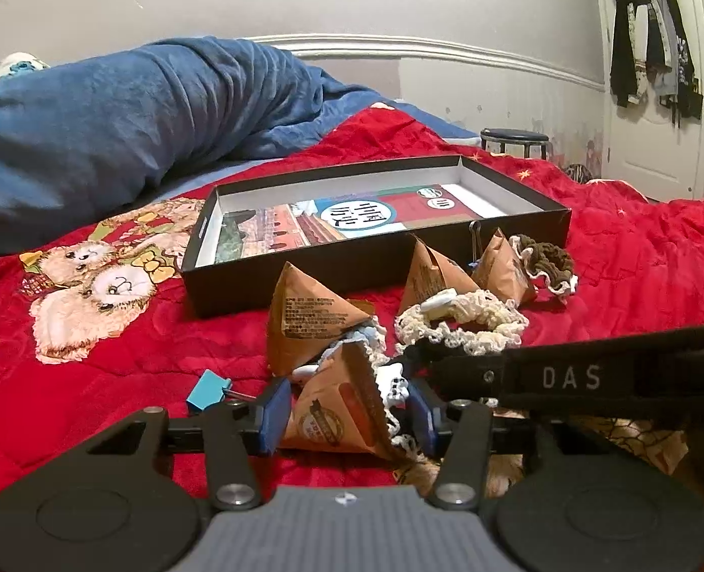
Which of the spot at pixel x=443, y=10 and the spot at pixel x=574, y=117 is the camera farther from? the spot at pixel x=574, y=117
Which of the spot at pixel x=582, y=60 and the spot at pixel x=169, y=137 is the camera farther from? the spot at pixel x=582, y=60
Which of the spot at pixel x=204, y=319 and the spot at pixel x=656, y=170 is the camera farther from? the spot at pixel x=656, y=170
The spot at pixel x=656, y=170 to the spot at pixel x=204, y=319, how far? No need to be exact. about 3.2m
How far is the spot at pixel x=574, y=117 to the spot at pixel x=582, y=60? No need to be exact. about 0.5m
Taking depth into account, what's the distance between the spot at pixel x=169, y=137 and the spot at pixel x=443, y=10? No need to be exact. about 1.4m
